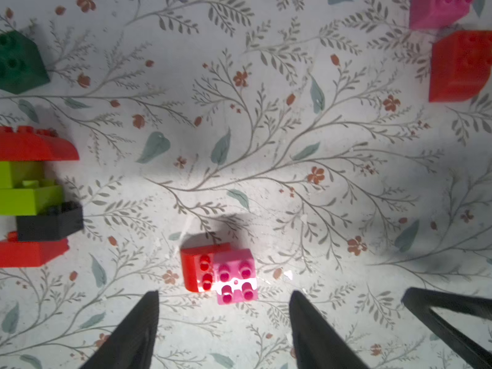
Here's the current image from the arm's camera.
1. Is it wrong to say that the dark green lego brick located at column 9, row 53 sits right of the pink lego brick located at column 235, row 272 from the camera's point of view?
yes
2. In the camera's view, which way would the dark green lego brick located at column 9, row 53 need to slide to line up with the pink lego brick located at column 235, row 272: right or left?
right
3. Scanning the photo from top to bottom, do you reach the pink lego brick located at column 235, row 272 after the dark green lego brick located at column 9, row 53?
yes
